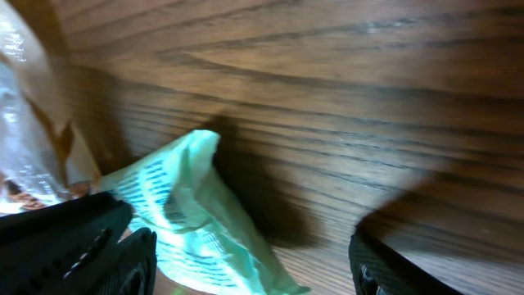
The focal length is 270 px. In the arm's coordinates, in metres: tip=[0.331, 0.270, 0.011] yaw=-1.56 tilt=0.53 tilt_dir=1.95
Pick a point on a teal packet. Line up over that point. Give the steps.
Teal packet: pixel (215, 255)
Where the gripper would land: (282, 207)
Offset right in the image ≈ -0.017 m
Offset up in the image ≈ -0.015 m
Image right, in the arm's axes = (cos(yaw), sin(yaw)) = (cos(-1.56), sin(-1.56)) = (0.011, -1.000)
Image up, in the arm's axes = (-sin(yaw), cos(yaw)) = (1.000, 0.011)
Move = offset right × image right + offset up × image up = -0.017 × (0.011, -1.000) + (-0.015) × (1.000, 0.011) = (-0.015, 0.017) m
Goal = tip + move = (0.331, 0.270) + (-0.015, 0.017) = (0.316, 0.287) m
Distance to move = √((-0.015)² + 0.017²) = 0.023 m
Lined up already (within 0.02 m)? 0.023 ≥ 0.02, so no
